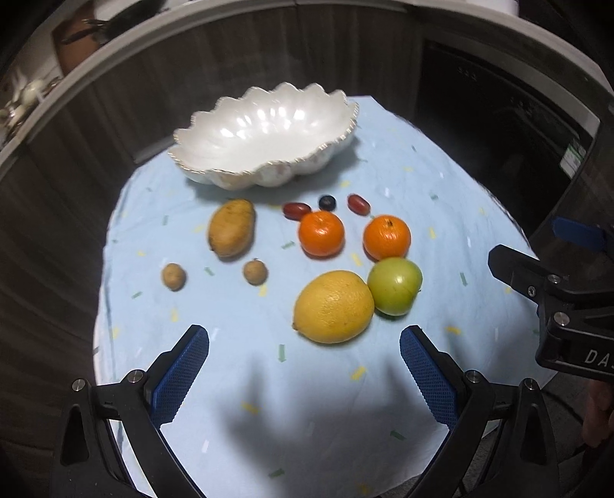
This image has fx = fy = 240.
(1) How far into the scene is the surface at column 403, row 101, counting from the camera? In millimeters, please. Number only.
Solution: 670
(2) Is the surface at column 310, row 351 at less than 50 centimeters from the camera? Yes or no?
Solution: yes
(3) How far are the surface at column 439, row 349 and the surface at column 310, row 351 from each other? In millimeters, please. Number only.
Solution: 115
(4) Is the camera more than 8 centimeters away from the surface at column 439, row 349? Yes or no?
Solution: yes
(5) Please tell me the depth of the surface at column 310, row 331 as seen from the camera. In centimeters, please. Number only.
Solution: 17
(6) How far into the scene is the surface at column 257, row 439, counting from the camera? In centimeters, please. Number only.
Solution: 15
